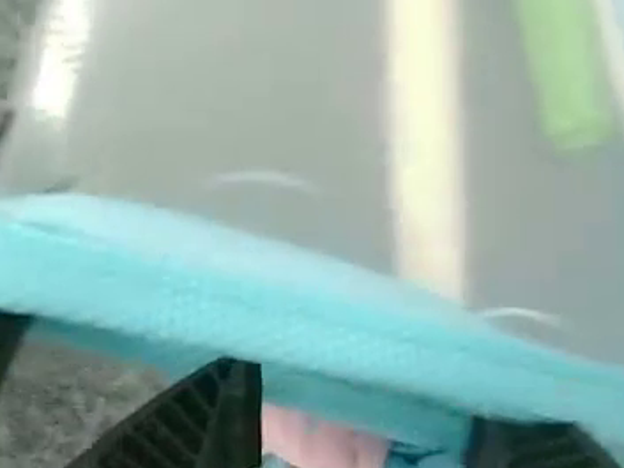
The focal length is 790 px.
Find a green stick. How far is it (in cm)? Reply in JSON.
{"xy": [557, 30], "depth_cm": 19.6}
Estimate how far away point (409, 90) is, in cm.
19.5
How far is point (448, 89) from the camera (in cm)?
19.6
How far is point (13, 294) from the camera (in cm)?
12.0
